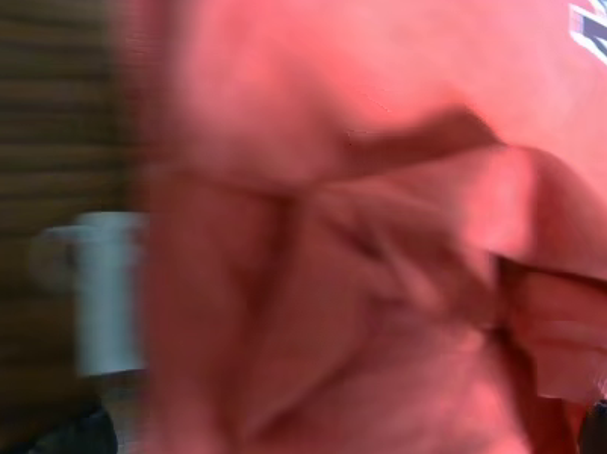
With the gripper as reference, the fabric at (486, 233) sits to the right.
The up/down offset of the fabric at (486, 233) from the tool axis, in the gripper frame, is 2.5 centimetres up.
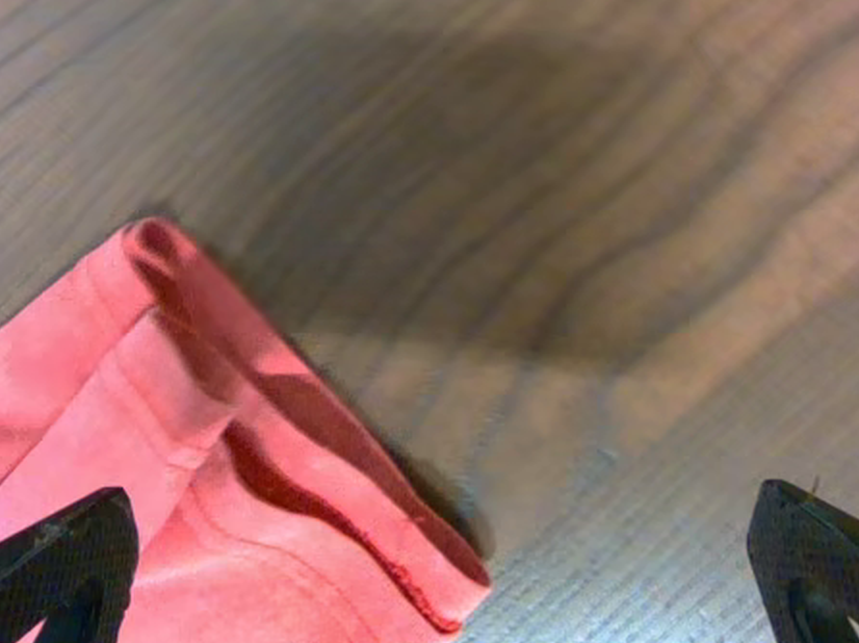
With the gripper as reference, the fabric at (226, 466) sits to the left.
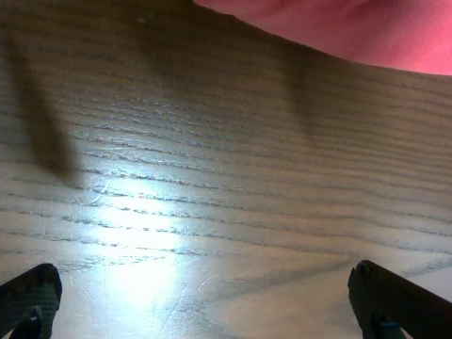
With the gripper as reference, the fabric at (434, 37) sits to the right.
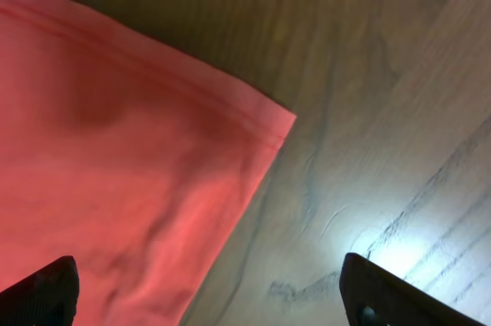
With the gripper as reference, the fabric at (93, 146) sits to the left.
